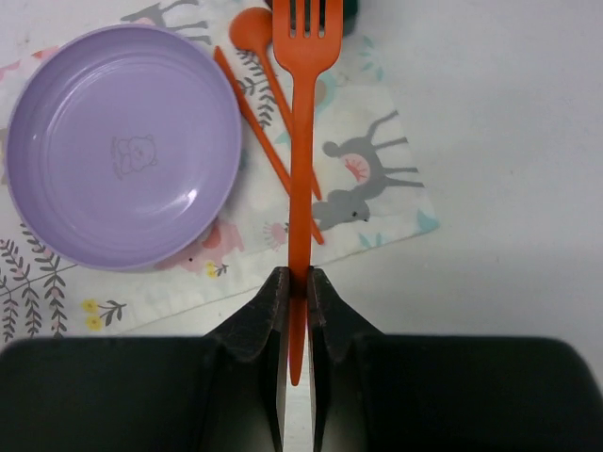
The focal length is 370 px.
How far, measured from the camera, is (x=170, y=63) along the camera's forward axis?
1.020 feet

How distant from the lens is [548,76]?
0.941ft

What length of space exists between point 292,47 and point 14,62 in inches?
13.48

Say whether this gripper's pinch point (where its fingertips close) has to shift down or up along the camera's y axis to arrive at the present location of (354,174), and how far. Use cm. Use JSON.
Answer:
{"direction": "up", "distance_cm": 6.0}

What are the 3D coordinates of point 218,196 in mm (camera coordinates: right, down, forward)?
(-62, -22, 289)

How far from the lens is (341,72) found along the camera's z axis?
30.2 centimetres

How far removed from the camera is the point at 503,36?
11.53 inches

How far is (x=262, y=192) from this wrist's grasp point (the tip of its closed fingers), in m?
0.16

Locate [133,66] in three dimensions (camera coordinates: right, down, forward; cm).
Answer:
(-14.1, -13.6, 31.5)

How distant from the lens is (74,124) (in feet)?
1.04

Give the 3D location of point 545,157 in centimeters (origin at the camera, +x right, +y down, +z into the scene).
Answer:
(19.0, -5.1, 28.2)

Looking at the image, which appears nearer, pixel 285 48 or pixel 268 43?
pixel 285 48

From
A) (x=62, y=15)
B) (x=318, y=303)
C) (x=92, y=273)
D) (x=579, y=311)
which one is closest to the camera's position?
(x=318, y=303)

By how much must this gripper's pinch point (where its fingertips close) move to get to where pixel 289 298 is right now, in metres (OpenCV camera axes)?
(-0.003, 0.007, -0.012)

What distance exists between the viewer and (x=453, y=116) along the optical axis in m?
0.29

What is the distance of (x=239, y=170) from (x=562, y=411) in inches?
11.26

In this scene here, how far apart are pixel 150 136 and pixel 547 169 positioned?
31.8 cm

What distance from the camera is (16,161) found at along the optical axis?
30.3 centimetres

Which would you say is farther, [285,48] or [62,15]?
[62,15]

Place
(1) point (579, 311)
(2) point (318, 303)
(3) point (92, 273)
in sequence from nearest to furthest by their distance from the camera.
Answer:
(2) point (318, 303) < (1) point (579, 311) < (3) point (92, 273)

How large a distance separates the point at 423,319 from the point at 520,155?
0.15 m

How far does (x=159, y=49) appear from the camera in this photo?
12.12 inches

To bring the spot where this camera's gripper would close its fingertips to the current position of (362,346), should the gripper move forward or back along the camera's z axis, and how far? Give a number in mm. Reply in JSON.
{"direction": "back", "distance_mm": 109}

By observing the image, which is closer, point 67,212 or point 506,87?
point 506,87

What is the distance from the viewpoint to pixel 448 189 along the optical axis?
0.941 ft

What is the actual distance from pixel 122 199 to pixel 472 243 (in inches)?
11.12

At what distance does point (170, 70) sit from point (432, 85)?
217 mm
